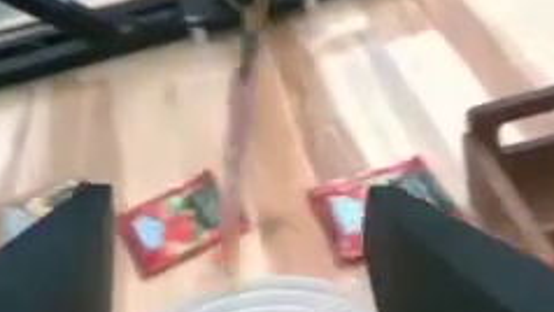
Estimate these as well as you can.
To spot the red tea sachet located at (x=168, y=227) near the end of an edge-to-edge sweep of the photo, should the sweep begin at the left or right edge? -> right
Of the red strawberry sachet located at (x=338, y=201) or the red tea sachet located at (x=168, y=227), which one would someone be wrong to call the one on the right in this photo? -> the red tea sachet
